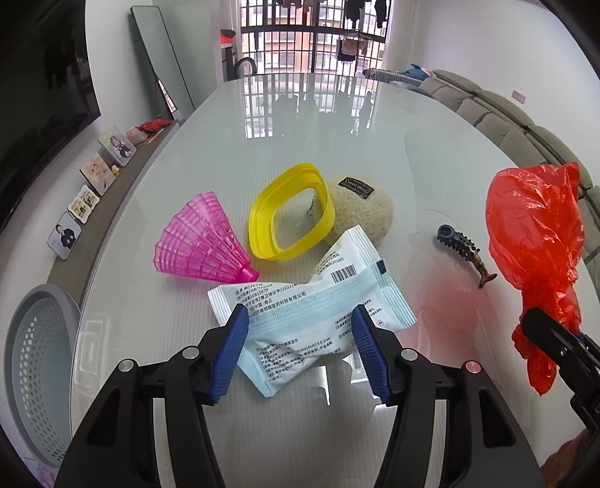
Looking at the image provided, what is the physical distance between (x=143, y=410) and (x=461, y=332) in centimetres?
19.8

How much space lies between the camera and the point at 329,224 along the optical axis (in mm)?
142

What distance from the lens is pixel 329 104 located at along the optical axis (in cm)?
42.0

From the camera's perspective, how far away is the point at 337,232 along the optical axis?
155mm

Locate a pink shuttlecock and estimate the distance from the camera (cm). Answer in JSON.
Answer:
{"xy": [199, 240], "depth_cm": 13.7}

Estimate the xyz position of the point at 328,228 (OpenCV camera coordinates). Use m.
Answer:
(0.018, -0.014, 0.143)

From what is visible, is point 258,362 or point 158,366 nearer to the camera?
point 158,366

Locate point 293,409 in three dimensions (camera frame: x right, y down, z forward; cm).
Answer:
(-0.3, 9.1, 11.1)

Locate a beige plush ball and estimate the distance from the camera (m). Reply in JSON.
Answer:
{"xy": [360, 210], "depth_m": 0.152}

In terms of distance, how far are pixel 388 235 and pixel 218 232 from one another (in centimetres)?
14.1

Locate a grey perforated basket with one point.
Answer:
(34, 356)

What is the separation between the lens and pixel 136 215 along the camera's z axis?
0.662ft

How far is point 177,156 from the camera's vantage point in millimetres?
275

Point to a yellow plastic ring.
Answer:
[291,221]

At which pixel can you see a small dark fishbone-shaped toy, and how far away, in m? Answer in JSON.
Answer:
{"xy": [465, 251], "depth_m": 0.173}

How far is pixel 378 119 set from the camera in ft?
1.268

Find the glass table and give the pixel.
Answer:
(338, 131)

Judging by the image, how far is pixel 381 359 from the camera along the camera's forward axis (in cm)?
7.6

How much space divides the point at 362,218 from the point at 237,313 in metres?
0.099

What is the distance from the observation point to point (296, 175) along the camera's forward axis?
172mm

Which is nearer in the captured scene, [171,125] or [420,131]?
[420,131]

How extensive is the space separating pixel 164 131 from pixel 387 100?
1347mm

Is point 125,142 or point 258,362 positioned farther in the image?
point 125,142
